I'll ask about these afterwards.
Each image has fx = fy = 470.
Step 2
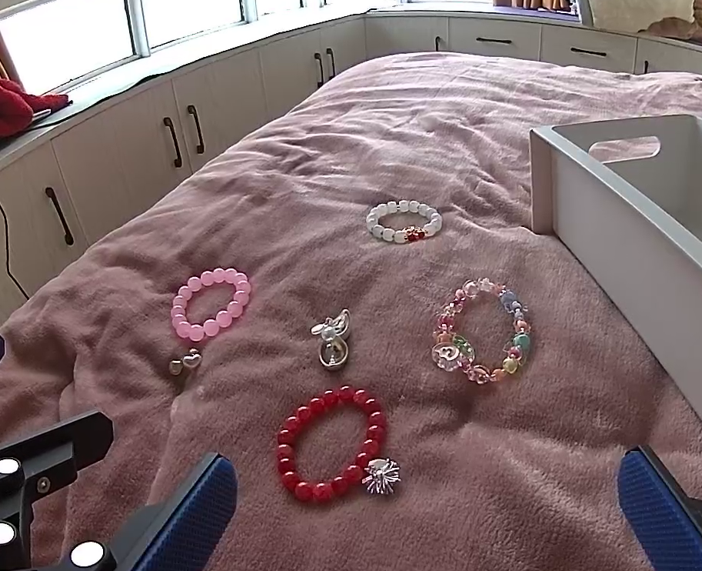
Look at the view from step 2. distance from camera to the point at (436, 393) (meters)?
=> 0.268
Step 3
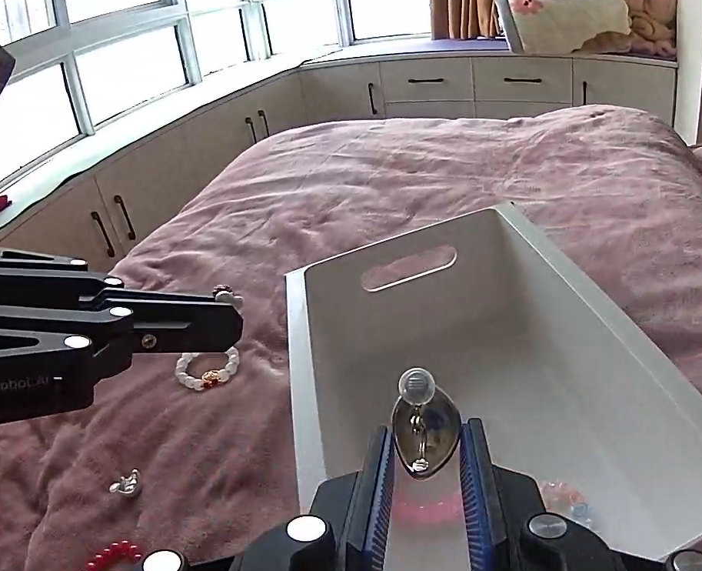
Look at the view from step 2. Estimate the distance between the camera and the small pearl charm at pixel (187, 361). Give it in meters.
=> 0.318
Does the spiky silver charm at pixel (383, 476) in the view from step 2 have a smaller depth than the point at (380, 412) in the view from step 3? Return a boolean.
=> True
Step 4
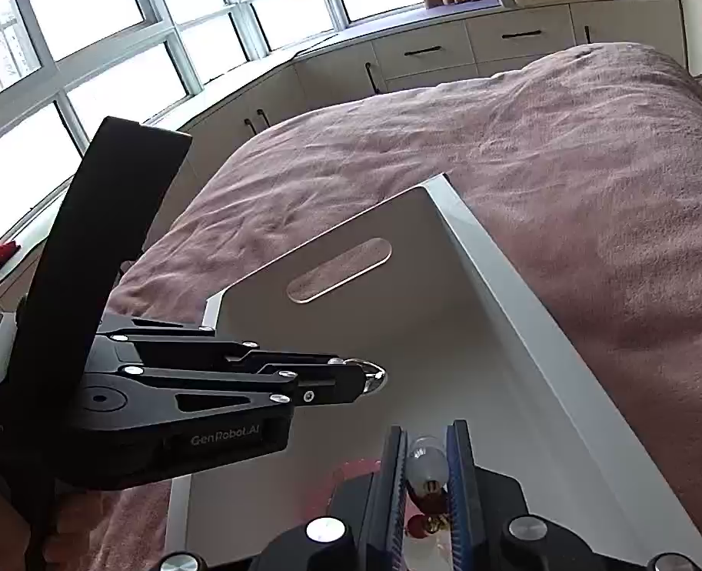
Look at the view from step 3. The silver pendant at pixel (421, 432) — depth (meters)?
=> 0.120
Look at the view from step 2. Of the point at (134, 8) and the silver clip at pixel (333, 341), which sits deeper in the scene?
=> point at (134, 8)
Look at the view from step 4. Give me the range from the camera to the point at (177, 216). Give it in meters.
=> 1.311
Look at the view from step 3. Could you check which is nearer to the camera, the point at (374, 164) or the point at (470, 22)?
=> point at (374, 164)
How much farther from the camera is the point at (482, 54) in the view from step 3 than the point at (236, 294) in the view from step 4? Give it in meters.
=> 1.158
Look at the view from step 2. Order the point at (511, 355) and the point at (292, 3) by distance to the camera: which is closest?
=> point at (511, 355)
